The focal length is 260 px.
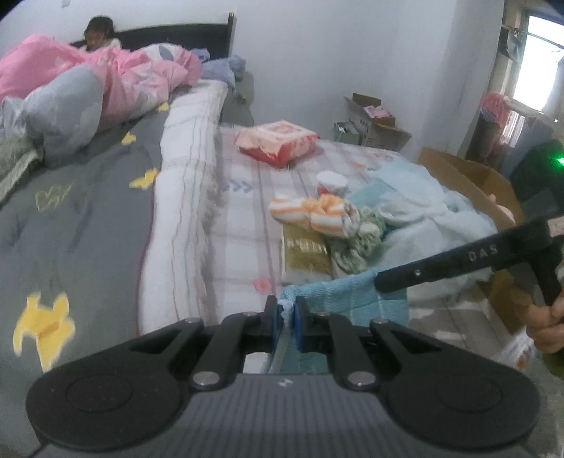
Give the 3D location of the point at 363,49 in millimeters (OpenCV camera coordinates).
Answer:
(614, -1474, 1585)

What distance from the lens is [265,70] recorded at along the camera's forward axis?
5.367 ft

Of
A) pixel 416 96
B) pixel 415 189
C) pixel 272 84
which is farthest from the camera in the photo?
pixel 272 84

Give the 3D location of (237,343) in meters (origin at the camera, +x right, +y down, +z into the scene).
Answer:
(-0.015, 0.033, 0.079)

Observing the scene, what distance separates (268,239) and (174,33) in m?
1.848

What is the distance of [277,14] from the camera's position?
135.4 cm

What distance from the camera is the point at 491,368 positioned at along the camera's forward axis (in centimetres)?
5.1

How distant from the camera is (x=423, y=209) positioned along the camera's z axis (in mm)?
302

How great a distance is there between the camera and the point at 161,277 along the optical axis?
191mm

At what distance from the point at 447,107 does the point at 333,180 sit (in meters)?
1.656

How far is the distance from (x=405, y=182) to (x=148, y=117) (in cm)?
60.5

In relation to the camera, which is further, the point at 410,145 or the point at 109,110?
the point at 410,145

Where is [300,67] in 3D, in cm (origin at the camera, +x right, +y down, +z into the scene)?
(11.8, -127.9, 165.2)

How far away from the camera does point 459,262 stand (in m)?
0.147

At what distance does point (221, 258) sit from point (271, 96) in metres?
1.848

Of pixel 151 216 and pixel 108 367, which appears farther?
pixel 151 216

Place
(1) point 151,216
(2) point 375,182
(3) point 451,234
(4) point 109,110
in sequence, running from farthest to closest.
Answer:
(4) point 109,110
(2) point 375,182
(3) point 451,234
(1) point 151,216

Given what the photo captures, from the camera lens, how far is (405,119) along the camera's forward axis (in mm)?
1653

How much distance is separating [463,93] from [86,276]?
2065mm

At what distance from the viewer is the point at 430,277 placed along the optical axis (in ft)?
0.553

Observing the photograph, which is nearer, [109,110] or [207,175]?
[207,175]

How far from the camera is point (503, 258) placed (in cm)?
12.1

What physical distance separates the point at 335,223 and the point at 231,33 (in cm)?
185.2
